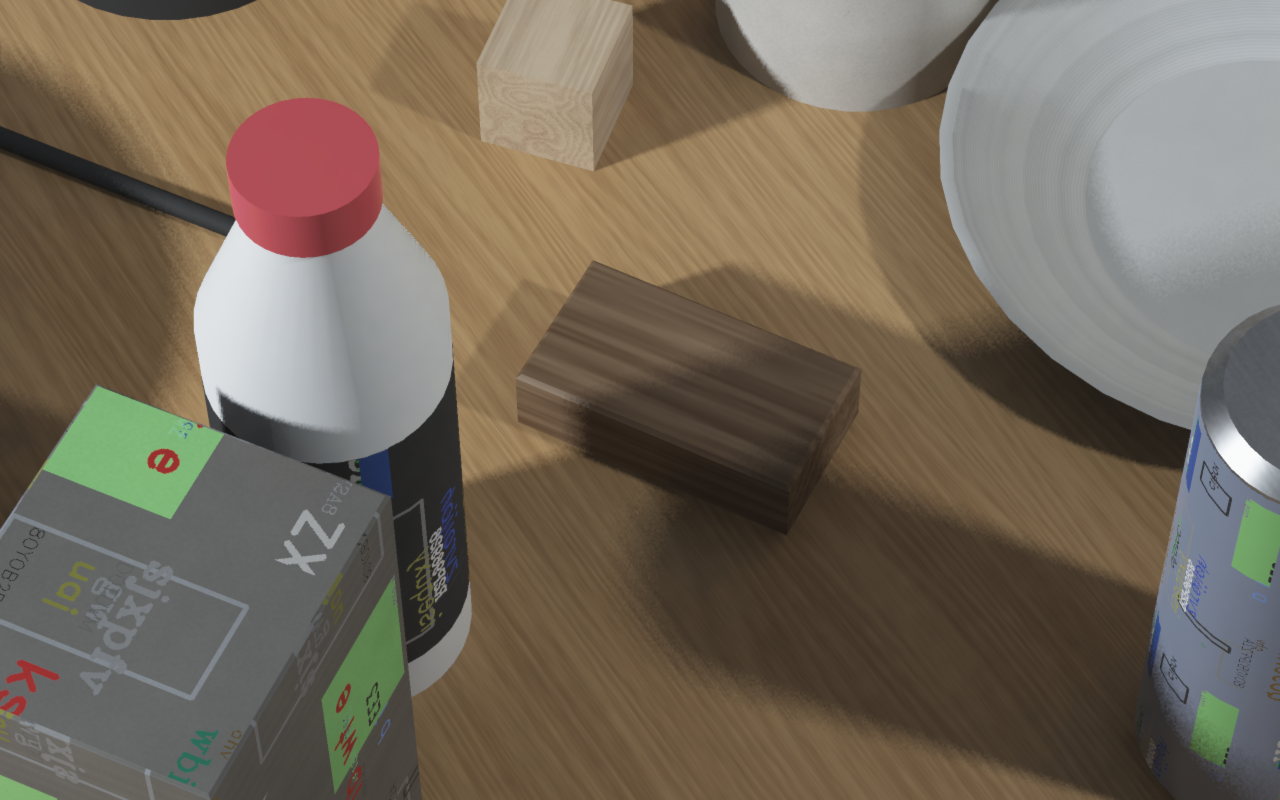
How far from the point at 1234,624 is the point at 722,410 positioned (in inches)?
6.10

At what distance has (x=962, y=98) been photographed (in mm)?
932

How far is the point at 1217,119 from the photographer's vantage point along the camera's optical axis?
0.95 metres

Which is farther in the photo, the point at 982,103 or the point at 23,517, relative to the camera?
the point at 982,103

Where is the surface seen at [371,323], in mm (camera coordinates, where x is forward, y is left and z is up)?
(754, 54, 15)

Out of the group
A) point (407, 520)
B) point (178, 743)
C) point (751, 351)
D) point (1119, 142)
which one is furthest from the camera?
point (1119, 142)

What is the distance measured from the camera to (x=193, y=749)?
70.8 cm

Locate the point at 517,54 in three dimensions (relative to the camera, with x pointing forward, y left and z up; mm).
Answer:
(930, 30, 86)

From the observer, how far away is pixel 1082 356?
88.8cm

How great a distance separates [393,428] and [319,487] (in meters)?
0.04

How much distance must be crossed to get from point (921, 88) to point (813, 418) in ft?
0.39

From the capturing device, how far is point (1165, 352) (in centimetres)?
90.5

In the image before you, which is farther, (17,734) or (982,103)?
(982,103)

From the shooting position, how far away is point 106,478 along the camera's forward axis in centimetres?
74.4

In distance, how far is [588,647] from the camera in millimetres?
867

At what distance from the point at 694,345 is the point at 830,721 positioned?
0.322 ft

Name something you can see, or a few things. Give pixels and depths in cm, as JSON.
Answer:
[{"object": "block", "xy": [556, 77], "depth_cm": 92.6}]

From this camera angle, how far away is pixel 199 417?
0.90m
